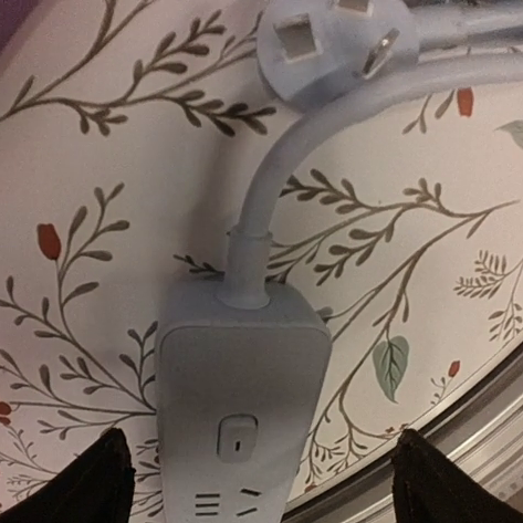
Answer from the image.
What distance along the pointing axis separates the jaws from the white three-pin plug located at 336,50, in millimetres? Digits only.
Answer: 29
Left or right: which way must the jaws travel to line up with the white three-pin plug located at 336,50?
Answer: right
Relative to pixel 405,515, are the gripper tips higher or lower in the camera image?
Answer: higher
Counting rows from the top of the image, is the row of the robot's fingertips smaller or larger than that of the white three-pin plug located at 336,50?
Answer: larger
